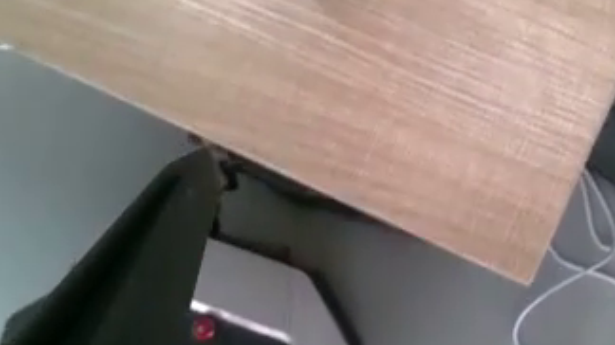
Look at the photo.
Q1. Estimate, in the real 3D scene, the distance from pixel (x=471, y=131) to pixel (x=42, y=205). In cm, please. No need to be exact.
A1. 103 centimetres

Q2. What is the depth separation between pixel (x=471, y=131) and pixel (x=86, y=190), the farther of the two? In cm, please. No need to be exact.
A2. 85 centimetres

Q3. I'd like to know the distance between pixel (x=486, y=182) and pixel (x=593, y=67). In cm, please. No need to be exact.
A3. 8 centimetres

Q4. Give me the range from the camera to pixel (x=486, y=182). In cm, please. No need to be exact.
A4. 30 centimetres

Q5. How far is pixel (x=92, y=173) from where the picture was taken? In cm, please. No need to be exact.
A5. 116 centimetres

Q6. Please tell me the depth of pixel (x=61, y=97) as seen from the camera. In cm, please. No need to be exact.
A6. 120 centimetres

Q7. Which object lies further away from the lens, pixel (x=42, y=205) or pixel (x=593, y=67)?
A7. pixel (x=42, y=205)

